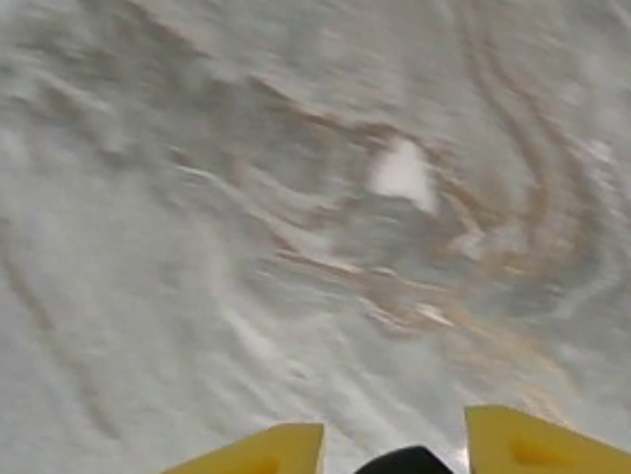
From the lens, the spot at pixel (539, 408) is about 8.8 in away.
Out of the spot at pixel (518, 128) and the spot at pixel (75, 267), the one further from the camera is the spot at pixel (75, 267).
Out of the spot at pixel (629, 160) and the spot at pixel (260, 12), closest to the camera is the spot at pixel (629, 160).
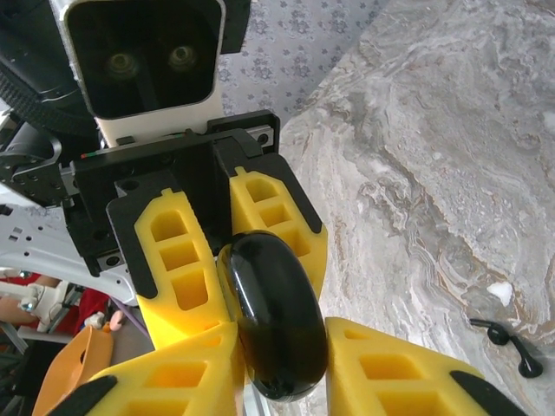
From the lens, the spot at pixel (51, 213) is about 16.2 in away.
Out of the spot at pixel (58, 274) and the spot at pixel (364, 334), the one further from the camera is the spot at pixel (58, 274).
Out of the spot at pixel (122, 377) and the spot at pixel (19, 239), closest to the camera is the spot at pixel (122, 377).
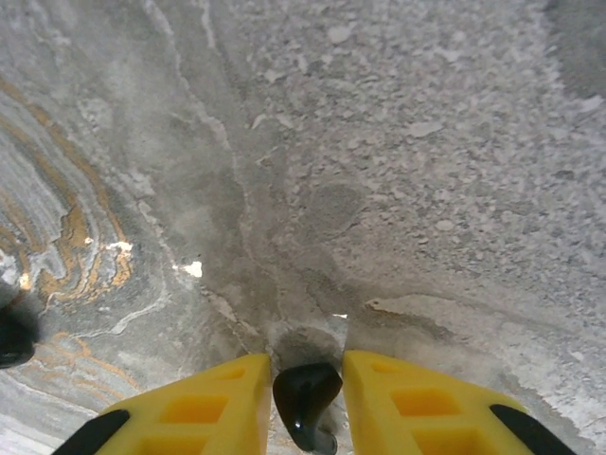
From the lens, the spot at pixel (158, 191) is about 3.0 in away.
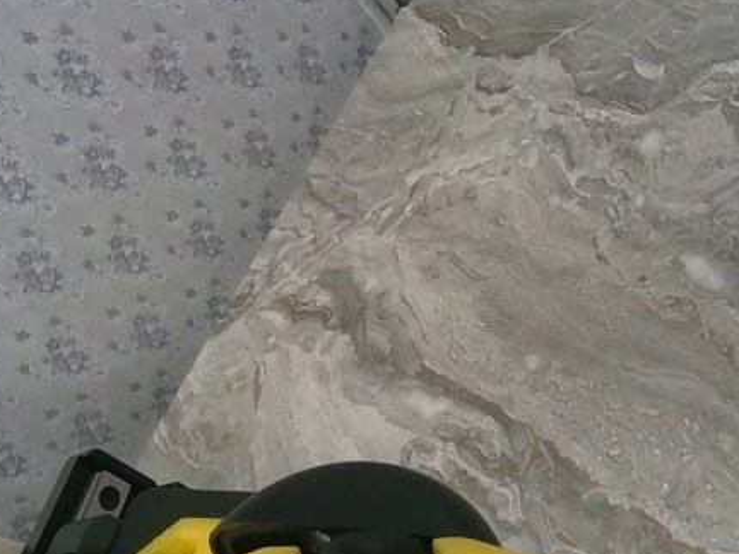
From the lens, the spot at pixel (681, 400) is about 14.3 in away.
